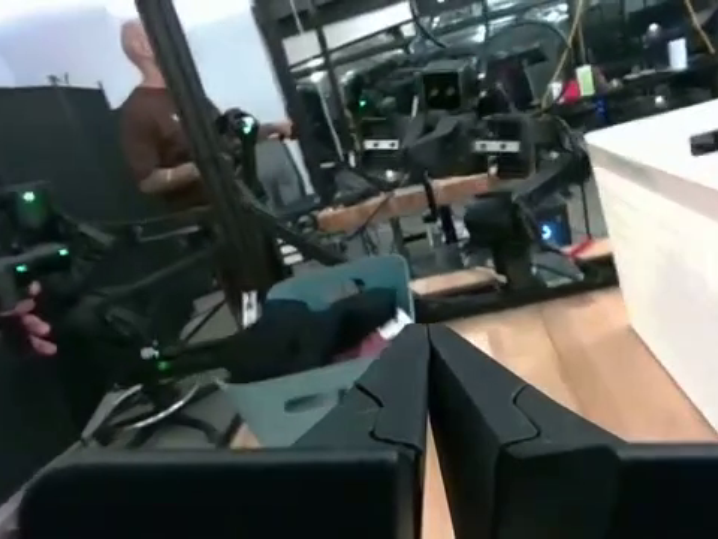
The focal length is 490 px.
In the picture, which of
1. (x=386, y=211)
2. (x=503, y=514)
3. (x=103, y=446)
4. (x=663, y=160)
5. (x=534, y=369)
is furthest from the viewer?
(x=103, y=446)

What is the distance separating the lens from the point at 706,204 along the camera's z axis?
0.264 m

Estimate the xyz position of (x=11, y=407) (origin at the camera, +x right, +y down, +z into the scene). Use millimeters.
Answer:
(-1567, 626, 2283)

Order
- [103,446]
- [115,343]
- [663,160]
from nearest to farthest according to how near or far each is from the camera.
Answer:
1. [663,160]
2. [115,343]
3. [103,446]

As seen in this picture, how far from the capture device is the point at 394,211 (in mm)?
1711

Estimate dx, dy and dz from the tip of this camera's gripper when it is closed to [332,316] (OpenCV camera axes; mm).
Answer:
(-45, 32, 417)

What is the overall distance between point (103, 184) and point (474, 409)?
350.1 cm

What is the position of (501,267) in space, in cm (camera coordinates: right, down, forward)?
(20.0, -0.3, 66.9)

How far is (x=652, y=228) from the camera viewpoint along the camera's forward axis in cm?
36.4

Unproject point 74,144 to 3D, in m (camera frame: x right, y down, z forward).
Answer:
(-1.696, -0.746, 3.001)

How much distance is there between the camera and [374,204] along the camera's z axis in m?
1.721

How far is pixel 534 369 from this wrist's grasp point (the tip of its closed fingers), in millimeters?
450

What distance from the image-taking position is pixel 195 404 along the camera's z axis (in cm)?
251.0

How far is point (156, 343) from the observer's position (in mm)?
817

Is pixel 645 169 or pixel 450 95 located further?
pixel 450 95

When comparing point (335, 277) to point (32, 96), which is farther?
point (32, 96)

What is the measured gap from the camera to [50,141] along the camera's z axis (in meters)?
2.836

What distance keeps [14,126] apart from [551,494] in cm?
326.0

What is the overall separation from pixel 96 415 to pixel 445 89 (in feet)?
9.315

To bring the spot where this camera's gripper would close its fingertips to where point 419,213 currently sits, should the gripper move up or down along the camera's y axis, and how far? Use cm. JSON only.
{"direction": "up", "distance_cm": 21.4}

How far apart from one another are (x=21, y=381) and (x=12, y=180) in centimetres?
99.3

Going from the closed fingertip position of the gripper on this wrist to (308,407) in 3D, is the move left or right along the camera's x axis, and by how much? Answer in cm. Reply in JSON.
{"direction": "left", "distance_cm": 6.0}

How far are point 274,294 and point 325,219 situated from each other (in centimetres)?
114.5

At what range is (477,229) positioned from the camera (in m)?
0.662

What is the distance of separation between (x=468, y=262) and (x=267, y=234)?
1.142ft

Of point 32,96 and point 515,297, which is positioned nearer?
point 515,297

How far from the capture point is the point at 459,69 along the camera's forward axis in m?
0.527
